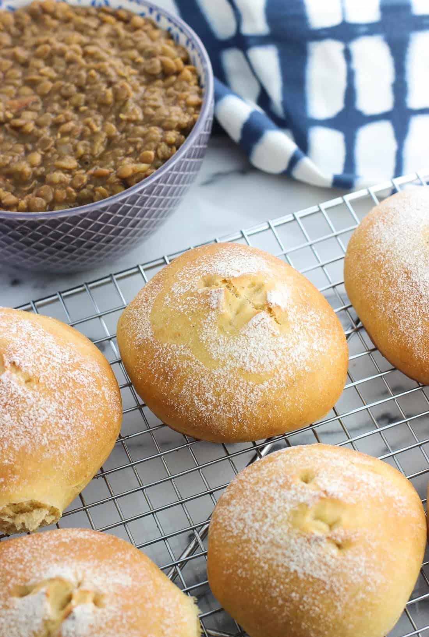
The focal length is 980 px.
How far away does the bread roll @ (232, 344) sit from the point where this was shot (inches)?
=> 16 in
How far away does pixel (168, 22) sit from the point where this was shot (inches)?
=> 19 in
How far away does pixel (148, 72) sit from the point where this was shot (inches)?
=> 19 in
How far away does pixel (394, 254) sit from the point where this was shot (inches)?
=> 17 in
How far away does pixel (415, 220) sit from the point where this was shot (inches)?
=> 17 in
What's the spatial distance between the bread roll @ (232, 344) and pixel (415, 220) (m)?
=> 0.11 m
